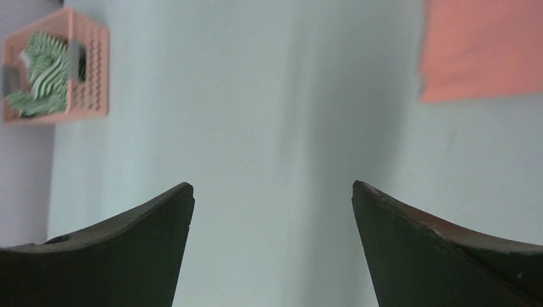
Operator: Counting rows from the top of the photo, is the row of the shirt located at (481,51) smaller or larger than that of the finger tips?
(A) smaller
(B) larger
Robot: (A) smaller
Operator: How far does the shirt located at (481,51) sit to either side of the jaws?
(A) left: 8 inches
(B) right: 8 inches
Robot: (B) right: 8 inches
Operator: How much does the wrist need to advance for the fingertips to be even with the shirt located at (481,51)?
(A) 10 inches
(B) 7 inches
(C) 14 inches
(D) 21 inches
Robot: (B) 7 inches
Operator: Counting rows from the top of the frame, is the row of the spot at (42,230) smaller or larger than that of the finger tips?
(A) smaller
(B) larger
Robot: (B) larger
